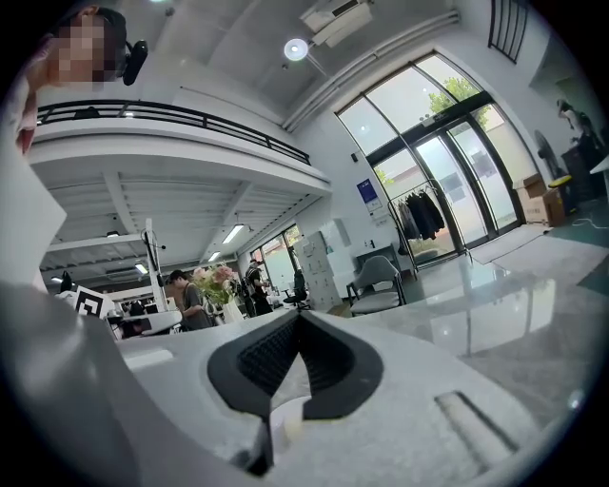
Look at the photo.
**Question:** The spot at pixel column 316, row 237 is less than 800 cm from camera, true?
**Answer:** yes

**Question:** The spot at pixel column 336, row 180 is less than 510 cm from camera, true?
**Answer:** yes

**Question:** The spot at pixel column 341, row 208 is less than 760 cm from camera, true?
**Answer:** yes

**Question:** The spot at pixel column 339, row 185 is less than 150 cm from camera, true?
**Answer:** no

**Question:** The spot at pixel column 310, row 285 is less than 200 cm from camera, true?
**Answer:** no

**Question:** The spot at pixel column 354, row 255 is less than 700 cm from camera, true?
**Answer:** yes

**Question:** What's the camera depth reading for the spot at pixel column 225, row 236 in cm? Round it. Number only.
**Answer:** 387

